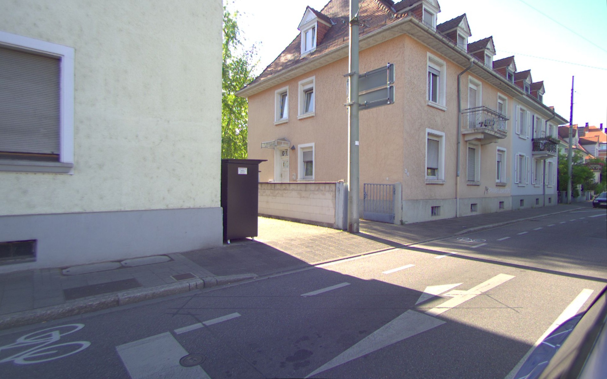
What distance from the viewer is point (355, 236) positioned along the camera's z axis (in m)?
8.88

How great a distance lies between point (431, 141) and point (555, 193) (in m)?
21.7

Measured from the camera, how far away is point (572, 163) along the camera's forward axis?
31.0 meters

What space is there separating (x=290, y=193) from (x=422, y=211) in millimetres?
5583

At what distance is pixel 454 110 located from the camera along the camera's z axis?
48.4 ft

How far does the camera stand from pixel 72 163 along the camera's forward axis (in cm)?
533

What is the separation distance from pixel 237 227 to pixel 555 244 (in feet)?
27.8

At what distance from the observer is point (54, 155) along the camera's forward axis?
539 cm

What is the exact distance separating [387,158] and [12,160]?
11.2m

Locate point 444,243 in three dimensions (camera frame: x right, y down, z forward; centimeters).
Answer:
(398, 151, 858)

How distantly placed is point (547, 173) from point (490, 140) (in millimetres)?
13462

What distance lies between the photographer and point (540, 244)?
8.46m

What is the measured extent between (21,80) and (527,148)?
26.7 metres

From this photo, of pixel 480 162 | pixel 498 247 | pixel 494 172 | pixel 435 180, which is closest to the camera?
pixel 498 247

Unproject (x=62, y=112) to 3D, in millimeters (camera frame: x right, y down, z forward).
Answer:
(-4043, -1210, 5347)

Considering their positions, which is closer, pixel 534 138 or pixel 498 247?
pixel 498 247

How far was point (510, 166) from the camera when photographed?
19.9 meters

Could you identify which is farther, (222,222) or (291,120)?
(291,120)

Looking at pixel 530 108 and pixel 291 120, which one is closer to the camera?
pixel 291 120

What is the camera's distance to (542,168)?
81.7ft

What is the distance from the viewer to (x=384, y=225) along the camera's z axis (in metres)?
11.3

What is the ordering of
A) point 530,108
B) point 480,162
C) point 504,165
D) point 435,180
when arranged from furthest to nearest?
point 530,108 → point 504,165 → point 480,162 → point 435,180

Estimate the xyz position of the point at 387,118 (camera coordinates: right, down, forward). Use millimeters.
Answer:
(3568, -2603, 12668)
